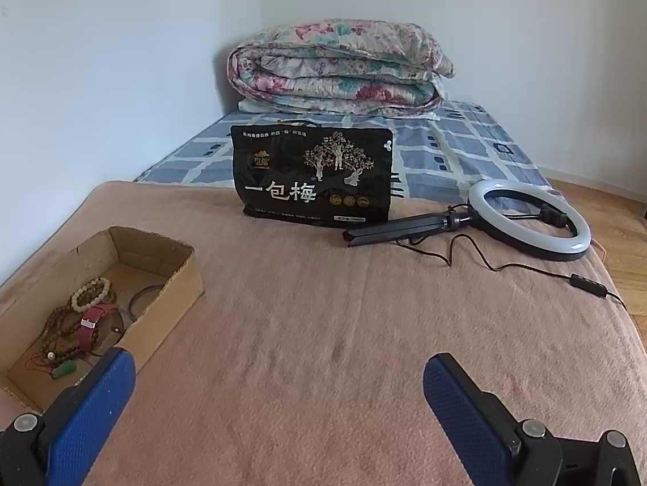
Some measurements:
In terms of distance to the camera, between the blanket @ column 356, row 67 and the black snack bag the larger belongs to the blanket.
The real-world length of the black snack bag comes to approximately 235 mm.
The real-world distance between the blanket @ column 356, row 67 and the black snack bag @ column 316, row 175 is approximately 712 mm.
